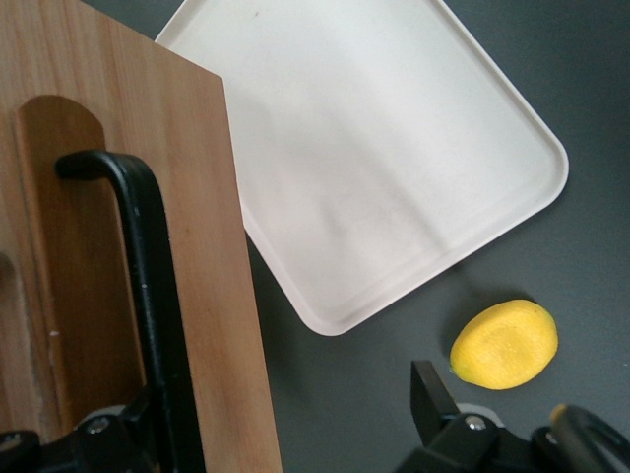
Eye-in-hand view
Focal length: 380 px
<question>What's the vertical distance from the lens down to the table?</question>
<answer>348 millimetres.</answer>
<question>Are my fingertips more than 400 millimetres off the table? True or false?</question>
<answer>False.</answer>
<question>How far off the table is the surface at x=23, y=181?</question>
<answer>269 millimetres.</answer>
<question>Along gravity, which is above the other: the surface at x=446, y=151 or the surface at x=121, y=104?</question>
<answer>The surface at x=121, y=104.</answer>
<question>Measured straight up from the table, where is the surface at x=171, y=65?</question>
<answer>189 millimetres.</answer>
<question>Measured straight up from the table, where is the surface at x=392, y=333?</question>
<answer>0 millimetres.</answer>
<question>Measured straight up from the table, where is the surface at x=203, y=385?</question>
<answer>212 millimetres.</answer>
